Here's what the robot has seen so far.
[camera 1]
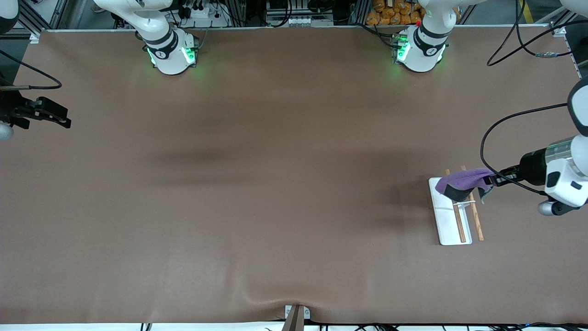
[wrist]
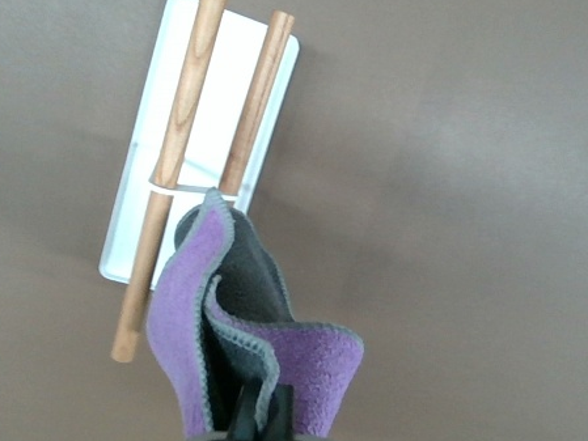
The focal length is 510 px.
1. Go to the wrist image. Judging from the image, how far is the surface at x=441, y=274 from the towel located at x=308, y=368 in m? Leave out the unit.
0.352
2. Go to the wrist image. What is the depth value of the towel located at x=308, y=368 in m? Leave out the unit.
0.170
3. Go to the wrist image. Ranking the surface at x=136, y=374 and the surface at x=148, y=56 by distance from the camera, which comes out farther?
surface at x=136, y=374
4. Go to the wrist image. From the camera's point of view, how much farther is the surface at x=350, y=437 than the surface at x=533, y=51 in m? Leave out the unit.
0.083
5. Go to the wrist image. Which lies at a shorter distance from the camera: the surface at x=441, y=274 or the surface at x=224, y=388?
surface at x=224, y=388
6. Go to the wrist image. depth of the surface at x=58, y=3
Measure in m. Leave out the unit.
0.385
